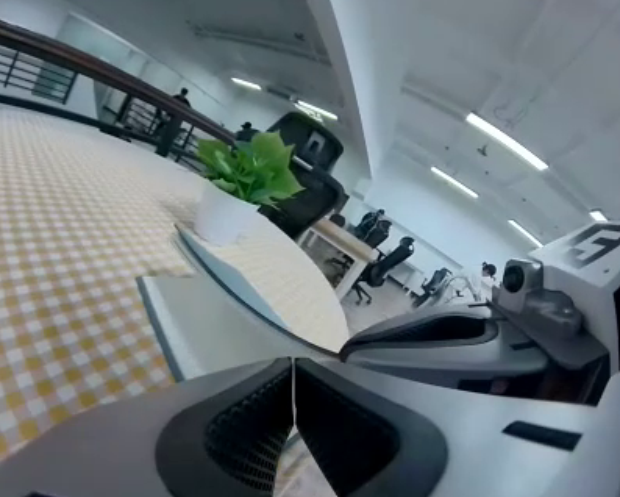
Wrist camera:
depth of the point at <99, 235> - 0.22 meters
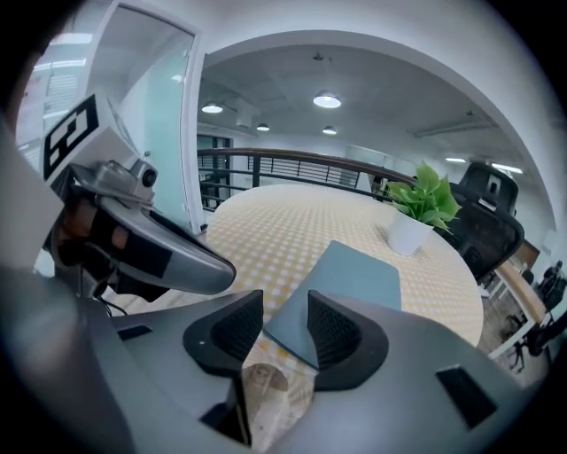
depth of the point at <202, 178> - 4.69 meters
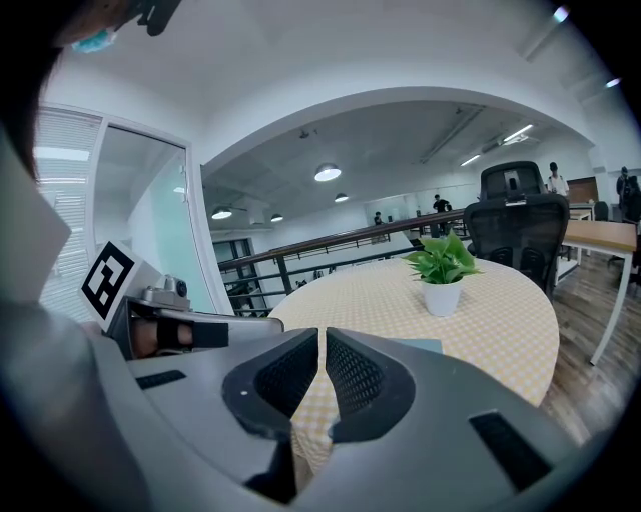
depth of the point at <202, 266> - 1.26 meters
